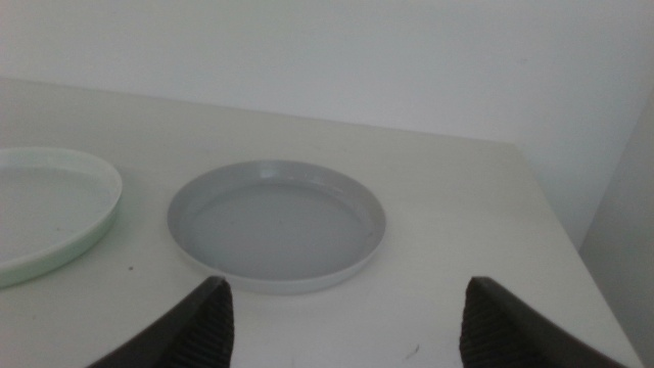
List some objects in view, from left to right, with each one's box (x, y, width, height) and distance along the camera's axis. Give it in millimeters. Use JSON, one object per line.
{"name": "white round tray", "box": [0, 147, 122, 140], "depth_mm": 406}
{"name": "gray round tray", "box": [168, 160, 217, 133], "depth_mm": 408}

